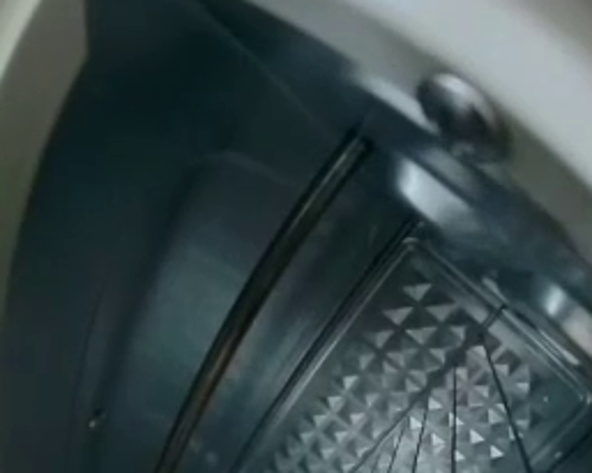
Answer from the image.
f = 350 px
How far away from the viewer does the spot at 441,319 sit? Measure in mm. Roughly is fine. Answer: 239 mm
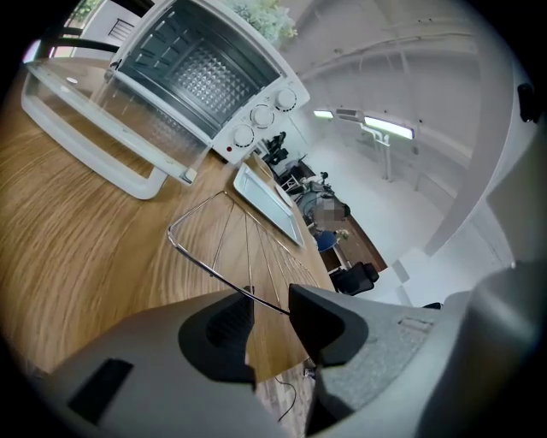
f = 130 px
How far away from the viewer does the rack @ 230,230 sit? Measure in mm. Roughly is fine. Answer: 201 mm
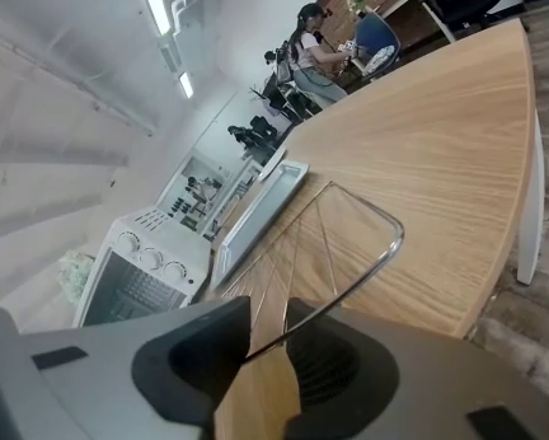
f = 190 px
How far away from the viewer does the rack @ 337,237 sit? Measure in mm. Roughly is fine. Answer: 183 mm
